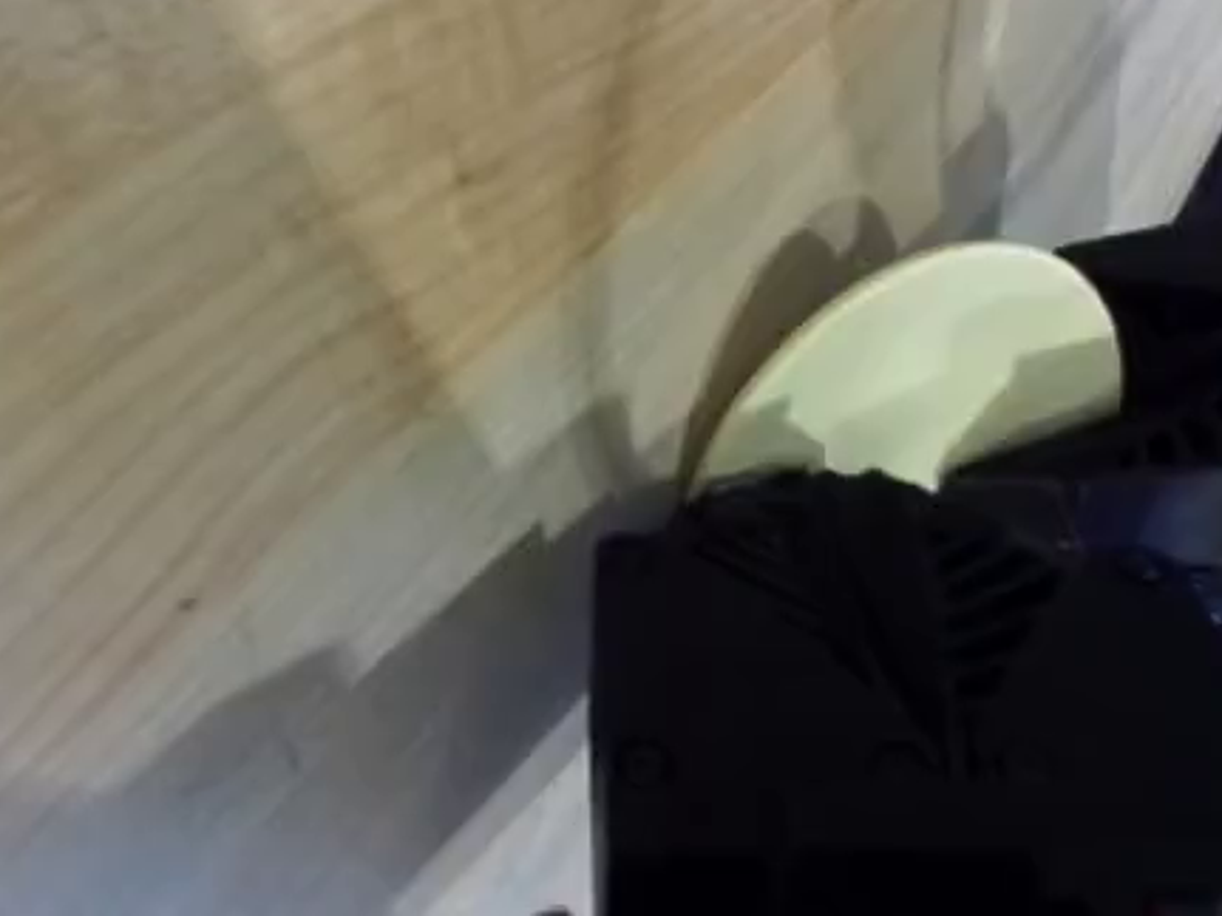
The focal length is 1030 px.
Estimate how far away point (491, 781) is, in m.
0.17
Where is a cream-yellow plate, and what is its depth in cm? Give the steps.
Position in the image: (951, 364)
Edges: (699, 466), (1098, 298)
Apparent span = sqrt((1098 - 699)^2 + (466 - 298)^2) = 433 px
True span ≈ 8.3 cm
Depth = focal length * true span / apparent span = 1030 * 8.3 / 433 = 19.7 cm
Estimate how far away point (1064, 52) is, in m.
0.32
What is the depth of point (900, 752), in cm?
12.4
